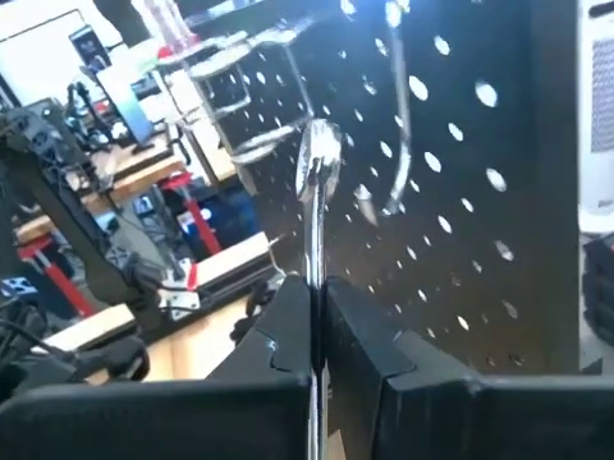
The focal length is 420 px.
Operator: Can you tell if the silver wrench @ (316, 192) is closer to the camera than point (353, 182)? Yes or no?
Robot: yes
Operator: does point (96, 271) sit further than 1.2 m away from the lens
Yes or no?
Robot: no
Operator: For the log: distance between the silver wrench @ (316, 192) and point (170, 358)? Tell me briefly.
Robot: Roughly 0.634 m in a straight line.
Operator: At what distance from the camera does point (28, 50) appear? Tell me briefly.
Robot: Depth: 3.582 m.
